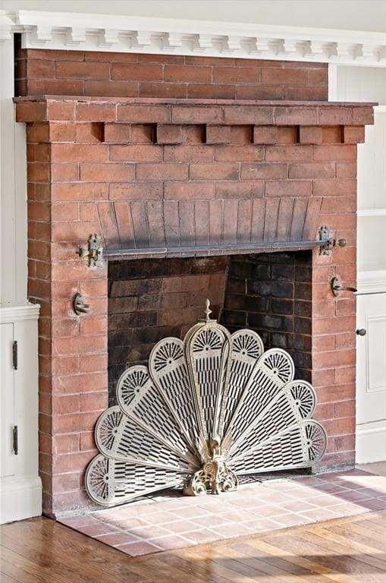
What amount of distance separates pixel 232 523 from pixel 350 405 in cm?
150

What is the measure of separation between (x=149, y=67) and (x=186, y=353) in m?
1.30

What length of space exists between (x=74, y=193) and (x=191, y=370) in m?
1.07

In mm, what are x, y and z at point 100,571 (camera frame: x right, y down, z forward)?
(-349, 1054, 6105)

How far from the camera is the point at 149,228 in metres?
7.18

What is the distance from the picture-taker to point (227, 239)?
7504mm

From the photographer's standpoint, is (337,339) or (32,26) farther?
(337,339)

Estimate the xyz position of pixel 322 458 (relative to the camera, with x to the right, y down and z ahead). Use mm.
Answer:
(642, 828, 8013)

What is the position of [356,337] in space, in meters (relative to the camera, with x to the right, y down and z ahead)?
(0.85, 0.24, 8.36)

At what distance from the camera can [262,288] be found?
826 cm

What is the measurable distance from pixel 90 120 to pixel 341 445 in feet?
7.60

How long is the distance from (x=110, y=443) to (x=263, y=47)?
77.2 inches

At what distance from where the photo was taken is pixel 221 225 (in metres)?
7.46

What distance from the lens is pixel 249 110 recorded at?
7.30 meters

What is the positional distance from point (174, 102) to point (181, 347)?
1.15 metres

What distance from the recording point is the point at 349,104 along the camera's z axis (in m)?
7.72

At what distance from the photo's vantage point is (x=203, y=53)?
7327mm

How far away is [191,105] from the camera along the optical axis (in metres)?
7.09

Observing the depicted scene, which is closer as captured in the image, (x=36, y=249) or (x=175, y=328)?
(x=36, y=249)

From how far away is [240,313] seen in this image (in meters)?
8.46
